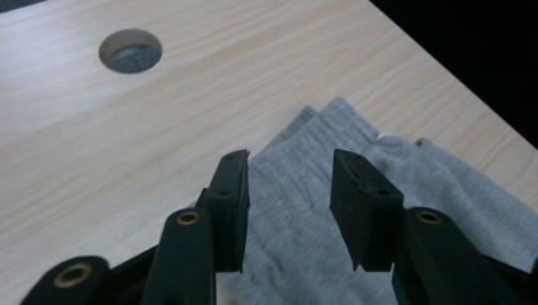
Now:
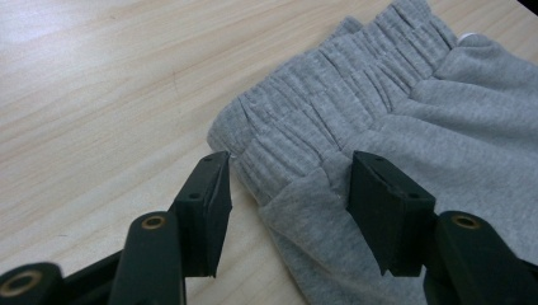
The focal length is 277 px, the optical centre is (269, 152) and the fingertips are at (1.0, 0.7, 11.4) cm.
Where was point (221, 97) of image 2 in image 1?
[200, 176]
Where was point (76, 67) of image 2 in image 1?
[78, 154]
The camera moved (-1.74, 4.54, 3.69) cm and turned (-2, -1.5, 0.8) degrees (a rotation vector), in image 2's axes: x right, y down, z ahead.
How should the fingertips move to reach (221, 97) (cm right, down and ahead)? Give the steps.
In image 1: (200, 176)
Lens distortion: small
Without the rotation = (200, 176) rotated by (2, 1.5, -0.8) degrees = (208, 167)
Shift in y = 167 - 97 = 70 px
Pixels from centre = 167 - 152 = 15 px
Depth = (focal length * move down - pixels from centre * move ahead) / shift = (277 * 4.54 - 15 * 3.69) / 70 = (1257.58 - 55.35) / 70 = 1202.23 / 70 = 17.2 cm
Right of the camera = (x - centre x) * depth / focal length = (221 - 269) * 17.2 / 277 = -3.0 cm
Down from the camera = (y - centre y) * depth / focal length = (97 - 152) * 17.2 / 277 = -3.4 cm
From the fingertips = (right, down, depth) - fingertips = (-3.0, -3.4, 17.2) - (1.0, 0.7, 11.4) = (-4.0, -4.1, 5.8) cm
Would the fingertips close on that exact spot? no
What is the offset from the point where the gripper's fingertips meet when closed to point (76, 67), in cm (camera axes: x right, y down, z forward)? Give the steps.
In image 1: (78, 154)
Lens distortion: small
Without the rotation = (78, 154) rotated by (2, 1.5, -0.8) degrees = (88, 147)
Shift in y = 147 - 67 = 80 px
Pixels from centre = 147 - 152 = -5 px
Depth = (focal length * move down - pixels from centre * move ahead) / shift = (277 * 4.54 - (-5) * 3.69) / 80 = (1257.58 - (-18.45)) / 80 = 1276.03 / 80 = 16.0 cm
Right of the camera: about -11.3 cm
Down from the camera: about -5.0 cm
From the fingertips = (right, down, depth) - fingertips = (-11.3, -5.0, 16.0) - (1.0, 0.7, 11.4) = (-12.3, -5.7, 4.6) cm
Would the fingertips close on that exact spot? no
